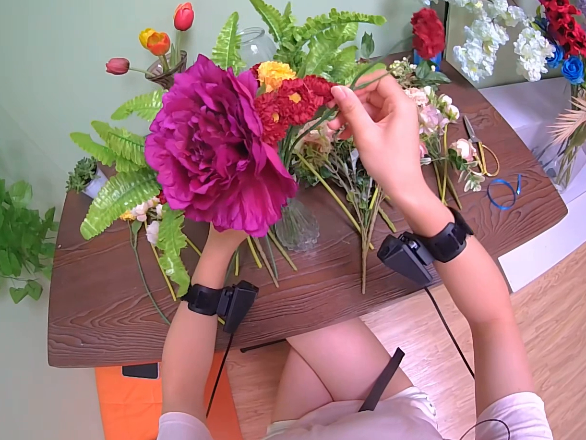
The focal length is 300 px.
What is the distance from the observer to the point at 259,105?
0.744ft

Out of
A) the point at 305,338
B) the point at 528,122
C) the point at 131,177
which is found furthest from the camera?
the point at 528,122

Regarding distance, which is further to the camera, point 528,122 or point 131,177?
point 528,122

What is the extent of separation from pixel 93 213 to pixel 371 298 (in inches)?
15.15

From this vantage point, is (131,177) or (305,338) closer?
(131,177)

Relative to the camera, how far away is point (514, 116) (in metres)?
0.736

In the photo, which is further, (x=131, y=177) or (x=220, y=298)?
(x=220, y=298)

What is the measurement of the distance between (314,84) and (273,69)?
0.041 meters

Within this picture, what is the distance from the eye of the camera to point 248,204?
0.869ft

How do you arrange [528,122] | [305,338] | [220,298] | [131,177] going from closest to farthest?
[131,177] < [220,298] < [305,338] < [528,122]

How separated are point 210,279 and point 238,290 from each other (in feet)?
0.136

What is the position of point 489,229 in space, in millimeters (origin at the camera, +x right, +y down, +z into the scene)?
(340, 18, 427)

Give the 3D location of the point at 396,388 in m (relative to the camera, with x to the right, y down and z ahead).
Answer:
(0.201, 0.326, 0.478)

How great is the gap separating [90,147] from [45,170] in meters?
0.902

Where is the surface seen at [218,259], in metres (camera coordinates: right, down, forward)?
(-0.088, 0.047, 0.344)

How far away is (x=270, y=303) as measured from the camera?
452 mm

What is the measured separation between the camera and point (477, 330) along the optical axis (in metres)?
0.282

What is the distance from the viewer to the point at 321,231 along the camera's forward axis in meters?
0.498

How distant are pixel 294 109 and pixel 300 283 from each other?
28.8 cm

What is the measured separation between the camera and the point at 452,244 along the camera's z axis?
25.6cm

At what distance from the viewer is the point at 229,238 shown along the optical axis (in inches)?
13.69

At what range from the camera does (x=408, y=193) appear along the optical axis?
9.53 inches

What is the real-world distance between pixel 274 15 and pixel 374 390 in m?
0.585
